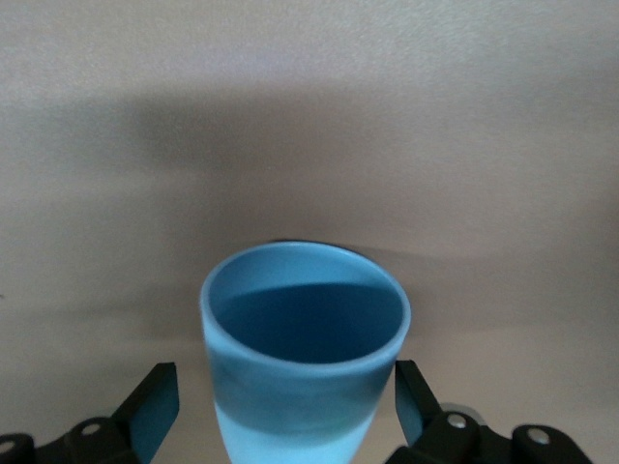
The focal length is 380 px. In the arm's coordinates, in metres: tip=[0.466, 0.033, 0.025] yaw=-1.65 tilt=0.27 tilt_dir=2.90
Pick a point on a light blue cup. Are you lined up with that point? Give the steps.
Light blue cup: pixel (306, 321)
Spot straight below the gripper: (287, 369)
Gap right in the image ≈ 0.007 m
Gap up in the image ≈ 0.006 m
Image right, in the arm's axes = (cos(yaw), sin(yaw)) = (cos(-1.65), sin(-1.65)) = (-0.079, -0.997)
Image up, in the arm's axes = (-sin(yaw), cos(yaw)) = (0.997, -0.079)
Move = gap right · image right + gap up · image up = 0.007 · (-0.079, -0.997) + 0.006 · (0.997, -0.079) = (0.005, -0.007) m
Target = tip + move = (0.466, 0.033) + (0.005, -0.007) = (0.471, 0.026) m
Length of the move = √(0.005² + (-0.007)²) = 0.009 m
Lined up (within 0.02 m)? 0.009 < 0.02, so yes
